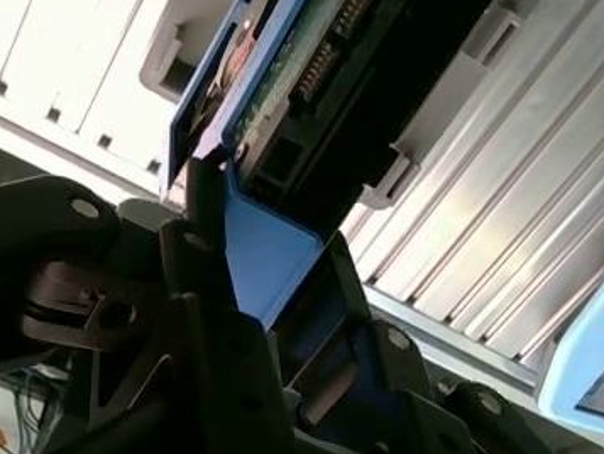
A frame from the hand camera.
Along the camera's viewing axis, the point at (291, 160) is 140mm out.
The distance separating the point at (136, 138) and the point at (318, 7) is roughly 359mm.
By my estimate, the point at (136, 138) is 479mm from the camera.
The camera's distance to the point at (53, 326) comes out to 100mm.
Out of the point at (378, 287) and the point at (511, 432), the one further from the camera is the point at (378, 287).
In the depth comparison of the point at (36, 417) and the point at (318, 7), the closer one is the point at (318, 7).
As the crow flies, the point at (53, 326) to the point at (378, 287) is 469mm.
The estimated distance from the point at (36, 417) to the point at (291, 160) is 1472mm.
